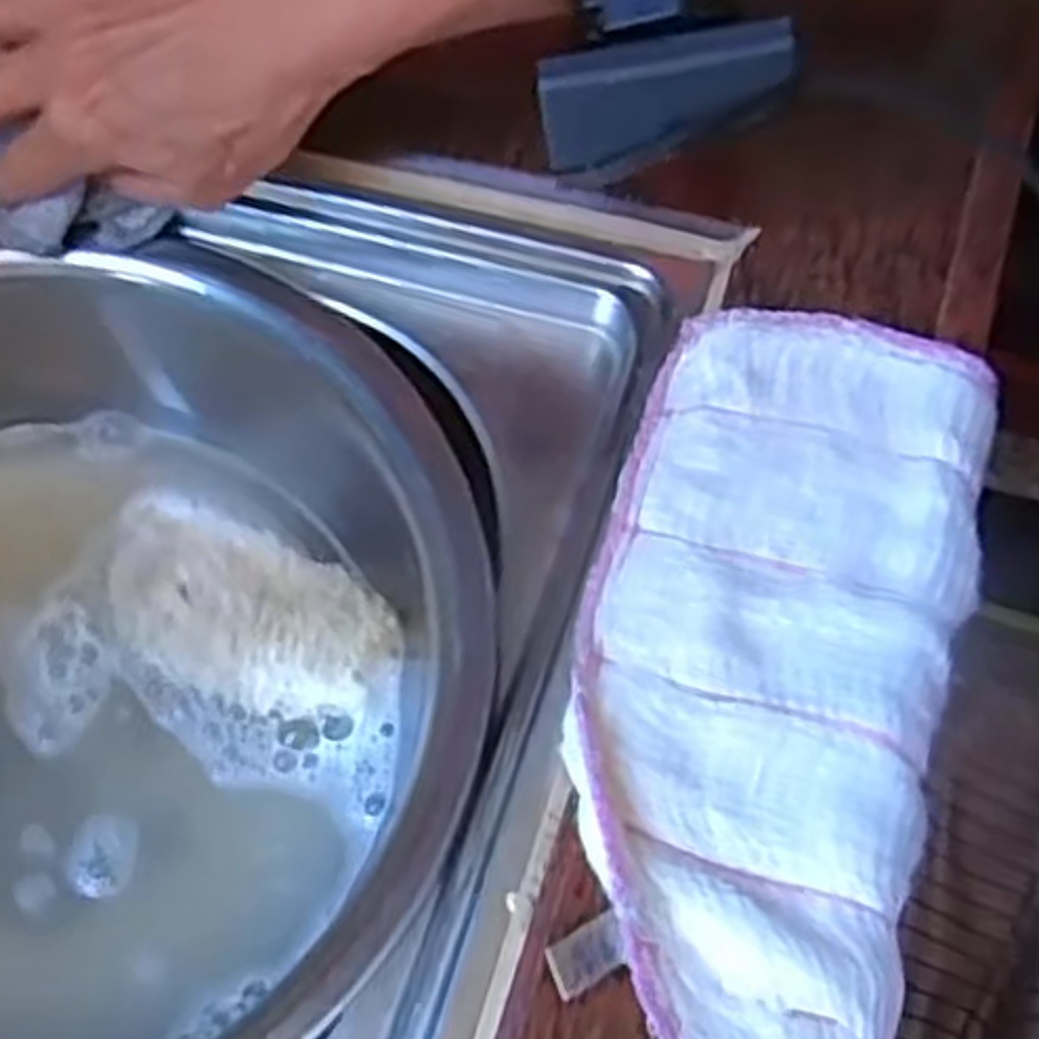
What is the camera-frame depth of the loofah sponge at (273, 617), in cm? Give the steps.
Edge pixels: (110, 552), (395, 676)
Real size parallel to the image plane ≈ 11.0 cm
Apparent size = √((395 - 110)² + (676 - 552)²) = 311 px
Focal length ≈ 1280 px
Depth = focal length · real size / apparent size = 1280 · 11.0 / 311 = 45.3 cm
